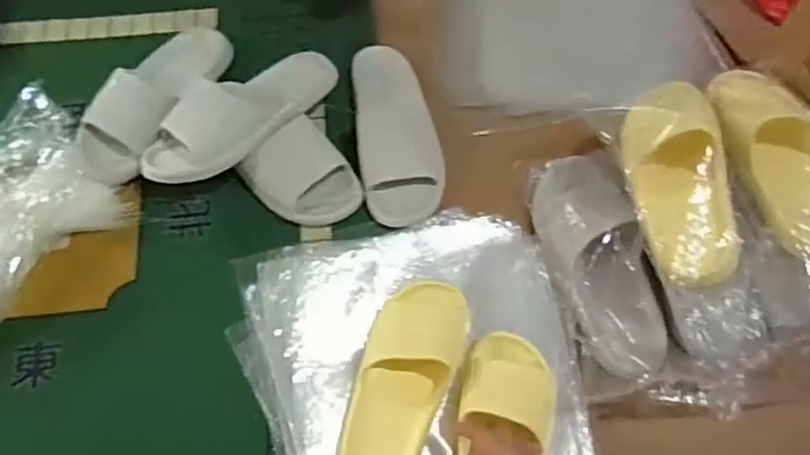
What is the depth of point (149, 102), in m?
0.81
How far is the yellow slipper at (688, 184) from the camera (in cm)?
69.0
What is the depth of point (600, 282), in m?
0.73
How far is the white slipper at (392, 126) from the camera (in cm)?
82.6
